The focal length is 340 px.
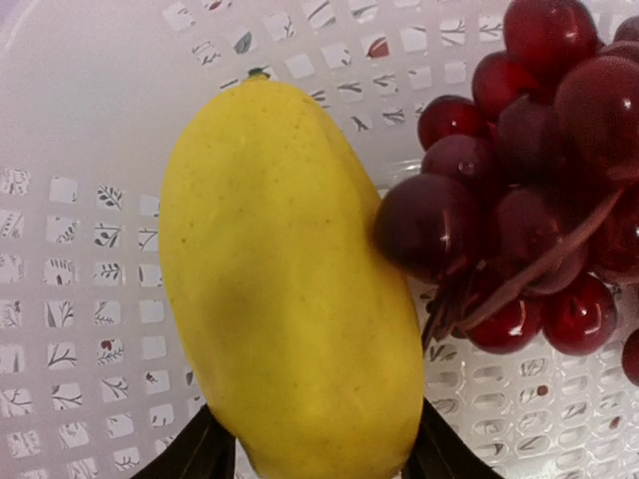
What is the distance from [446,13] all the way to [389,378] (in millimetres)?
148

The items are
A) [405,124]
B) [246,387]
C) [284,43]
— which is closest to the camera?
[246,387]

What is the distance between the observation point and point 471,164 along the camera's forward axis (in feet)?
0.209

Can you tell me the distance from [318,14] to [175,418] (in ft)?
0.687

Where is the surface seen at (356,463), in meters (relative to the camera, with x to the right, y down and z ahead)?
(0.008, 0.047, 0.059)

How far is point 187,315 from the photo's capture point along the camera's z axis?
0.221ft

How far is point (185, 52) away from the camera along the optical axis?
166 mm

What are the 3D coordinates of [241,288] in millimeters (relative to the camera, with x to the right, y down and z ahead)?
(-14, 10, 60)

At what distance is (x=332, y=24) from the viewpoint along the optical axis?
0.140 metres

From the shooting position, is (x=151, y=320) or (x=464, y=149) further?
(x=151, y=320)

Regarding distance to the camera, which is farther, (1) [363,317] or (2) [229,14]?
(2) [229,14]

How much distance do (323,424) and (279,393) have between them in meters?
0.010

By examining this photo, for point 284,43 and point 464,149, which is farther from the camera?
point 284,43

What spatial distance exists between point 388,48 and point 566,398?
153mm

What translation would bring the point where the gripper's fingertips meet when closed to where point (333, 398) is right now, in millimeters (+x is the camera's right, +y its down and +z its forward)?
(3, -22, -37)

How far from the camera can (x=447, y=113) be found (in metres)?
0.081

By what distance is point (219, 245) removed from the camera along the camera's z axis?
6.2cm

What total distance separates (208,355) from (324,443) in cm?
2.9

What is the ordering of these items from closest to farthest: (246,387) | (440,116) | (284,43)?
(246,387) < (440,116) < (284,43)

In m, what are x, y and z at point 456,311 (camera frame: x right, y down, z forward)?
(0.030, 0.016, 0.066)

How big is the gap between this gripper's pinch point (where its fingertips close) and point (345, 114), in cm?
10.8

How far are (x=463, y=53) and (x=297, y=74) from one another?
74 mm

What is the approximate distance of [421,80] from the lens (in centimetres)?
12.3

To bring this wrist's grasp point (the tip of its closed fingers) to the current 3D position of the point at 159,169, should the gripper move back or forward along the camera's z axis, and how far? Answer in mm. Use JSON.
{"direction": "forward", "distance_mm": 65}

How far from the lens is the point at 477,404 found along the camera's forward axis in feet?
0.317

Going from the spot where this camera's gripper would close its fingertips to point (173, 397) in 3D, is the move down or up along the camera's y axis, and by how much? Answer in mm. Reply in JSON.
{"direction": "down", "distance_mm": 26}

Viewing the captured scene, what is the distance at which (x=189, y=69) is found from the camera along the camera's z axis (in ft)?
0.529
